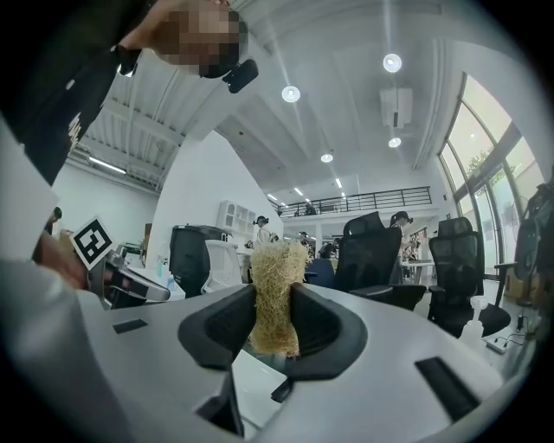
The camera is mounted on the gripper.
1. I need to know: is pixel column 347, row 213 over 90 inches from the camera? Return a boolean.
True
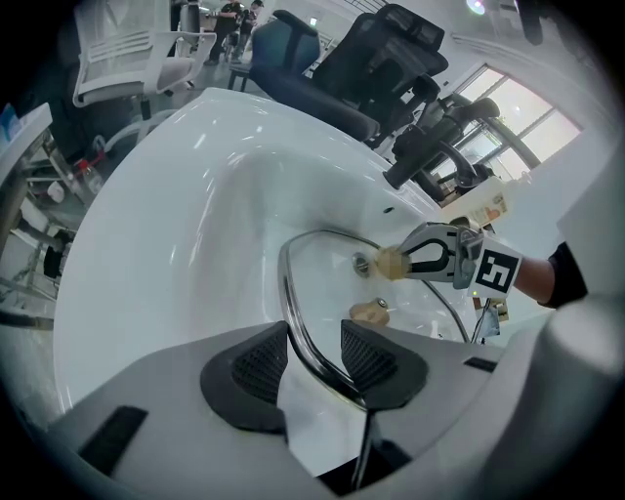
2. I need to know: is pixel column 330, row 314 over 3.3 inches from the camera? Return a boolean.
True
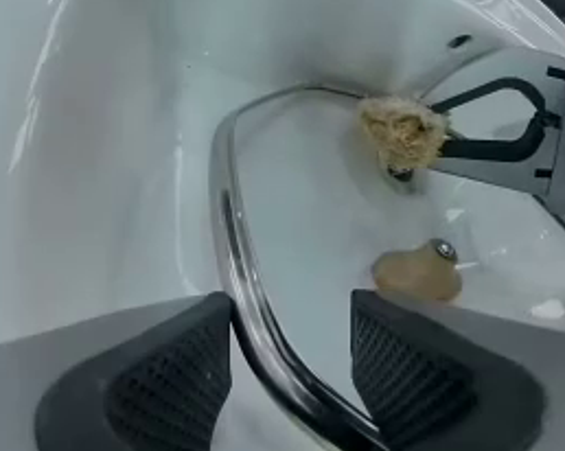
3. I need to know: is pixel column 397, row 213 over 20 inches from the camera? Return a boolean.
False
